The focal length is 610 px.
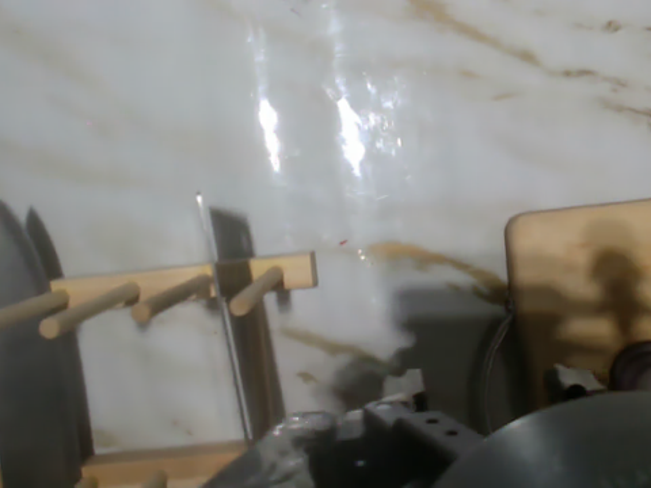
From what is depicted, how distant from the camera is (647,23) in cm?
35.8

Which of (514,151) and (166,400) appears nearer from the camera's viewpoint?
(514,151)

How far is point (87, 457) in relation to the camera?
0.40 metres

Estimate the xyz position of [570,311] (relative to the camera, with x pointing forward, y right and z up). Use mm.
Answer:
(355, 145, -40)

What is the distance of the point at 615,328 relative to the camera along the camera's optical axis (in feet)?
1.16

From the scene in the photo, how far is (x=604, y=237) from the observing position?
35.0 cm

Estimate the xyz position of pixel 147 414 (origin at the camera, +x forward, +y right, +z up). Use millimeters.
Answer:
(399, -112, -107)

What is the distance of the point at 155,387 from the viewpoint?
397 mm

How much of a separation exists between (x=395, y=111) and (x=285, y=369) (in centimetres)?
17.4

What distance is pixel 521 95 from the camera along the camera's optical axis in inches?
14.45

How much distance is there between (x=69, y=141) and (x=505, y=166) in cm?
26.6

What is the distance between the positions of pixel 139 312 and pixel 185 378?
0.366 ft

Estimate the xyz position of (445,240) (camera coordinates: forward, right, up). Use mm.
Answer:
(376, 75, 2)

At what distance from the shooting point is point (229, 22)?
1.239 ft

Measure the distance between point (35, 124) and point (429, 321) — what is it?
0.27 m

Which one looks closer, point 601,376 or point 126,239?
point 601,376

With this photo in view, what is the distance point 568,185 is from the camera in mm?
368

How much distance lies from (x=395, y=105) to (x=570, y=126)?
108 millimetres

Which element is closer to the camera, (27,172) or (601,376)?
(601,376)

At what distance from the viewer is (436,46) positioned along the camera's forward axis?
36.9 centimetres
